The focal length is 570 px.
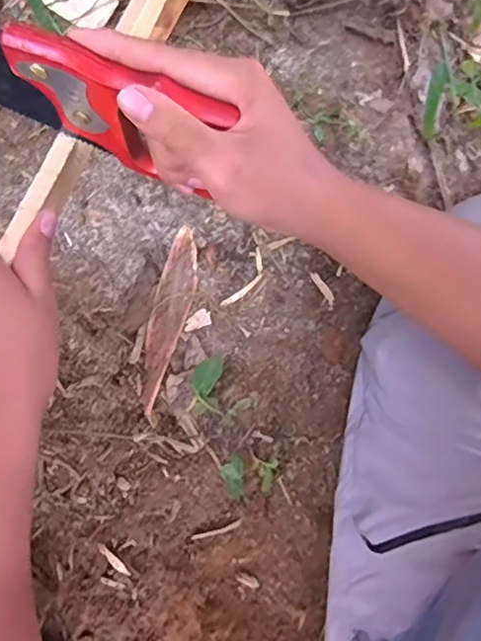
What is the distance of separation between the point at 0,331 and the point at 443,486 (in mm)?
355

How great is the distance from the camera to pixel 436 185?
58.4 cm

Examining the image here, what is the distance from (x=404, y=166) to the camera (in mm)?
534

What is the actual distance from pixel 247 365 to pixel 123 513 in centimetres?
15.6

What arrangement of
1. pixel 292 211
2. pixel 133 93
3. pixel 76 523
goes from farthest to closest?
pixel 76 523 > pixel 292 211 > pixel 133 93

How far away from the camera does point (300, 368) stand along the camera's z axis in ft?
1.81

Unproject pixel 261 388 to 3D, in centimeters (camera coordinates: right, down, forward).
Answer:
(1.8, 5.8, 52.6)

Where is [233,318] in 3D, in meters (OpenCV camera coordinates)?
(-0.007, -0.004, 0.509)

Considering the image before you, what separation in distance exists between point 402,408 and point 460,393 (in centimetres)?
4.8

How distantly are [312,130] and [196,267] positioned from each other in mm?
163

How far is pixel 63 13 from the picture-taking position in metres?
0.46

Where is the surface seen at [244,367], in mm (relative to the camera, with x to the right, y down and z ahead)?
(3, 39, 516)

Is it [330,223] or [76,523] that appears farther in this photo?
[76,523]

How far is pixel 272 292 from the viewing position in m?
0.52

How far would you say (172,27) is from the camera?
469 mm

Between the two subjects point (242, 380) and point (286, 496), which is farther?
point (286, 496)

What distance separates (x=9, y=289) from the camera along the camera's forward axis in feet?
1.02

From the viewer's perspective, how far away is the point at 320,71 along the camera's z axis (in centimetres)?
50.1

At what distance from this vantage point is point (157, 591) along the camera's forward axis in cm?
49.6

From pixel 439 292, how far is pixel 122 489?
11.62 inches

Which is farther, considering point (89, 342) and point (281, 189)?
point (89, 342)

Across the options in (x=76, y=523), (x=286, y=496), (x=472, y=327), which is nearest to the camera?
(x=472, y=327)

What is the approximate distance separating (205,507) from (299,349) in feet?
0.52
